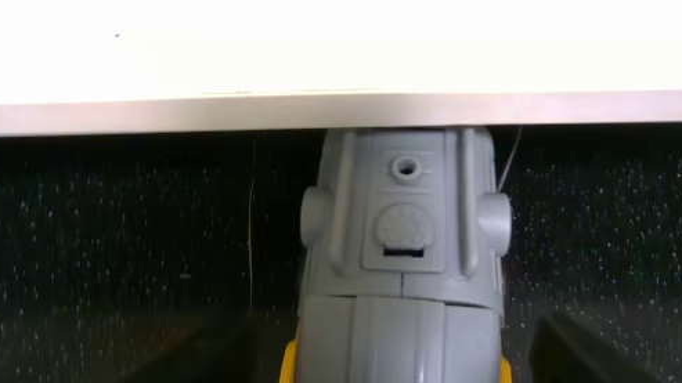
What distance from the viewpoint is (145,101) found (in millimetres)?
86

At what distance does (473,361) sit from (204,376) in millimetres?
48

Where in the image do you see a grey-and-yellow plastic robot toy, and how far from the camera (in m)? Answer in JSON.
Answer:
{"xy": [404, 228], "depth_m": 0.088}

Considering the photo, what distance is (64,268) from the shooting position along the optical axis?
0.18m

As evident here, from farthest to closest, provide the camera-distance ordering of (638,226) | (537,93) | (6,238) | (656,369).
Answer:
1. (6,238)
2. (638,226)
3. (656,369)
4. (537,93)

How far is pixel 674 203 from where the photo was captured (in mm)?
167

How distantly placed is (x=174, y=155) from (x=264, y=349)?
134 mm

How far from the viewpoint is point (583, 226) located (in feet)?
0.54

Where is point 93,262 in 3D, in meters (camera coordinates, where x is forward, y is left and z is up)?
(0.178, 0.095, -0.027)

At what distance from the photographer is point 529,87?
0.08 metres

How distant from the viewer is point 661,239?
0.525ft

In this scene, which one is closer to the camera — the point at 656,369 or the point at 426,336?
the point at 426,336

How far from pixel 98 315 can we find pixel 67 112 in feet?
0.34

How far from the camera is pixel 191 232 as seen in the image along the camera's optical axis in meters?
0.18

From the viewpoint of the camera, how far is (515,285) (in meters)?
0.16

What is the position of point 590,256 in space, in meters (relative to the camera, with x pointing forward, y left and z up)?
(0.160, -0.093, -0.024)

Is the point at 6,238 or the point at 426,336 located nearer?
the point at 426,336

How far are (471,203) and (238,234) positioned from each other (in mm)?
111
